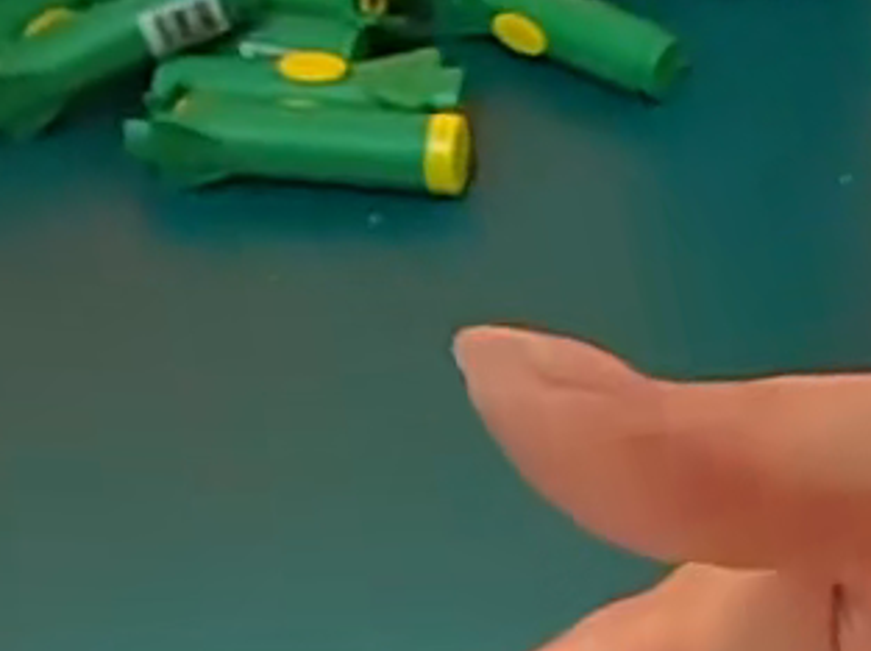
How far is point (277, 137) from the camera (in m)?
0.383
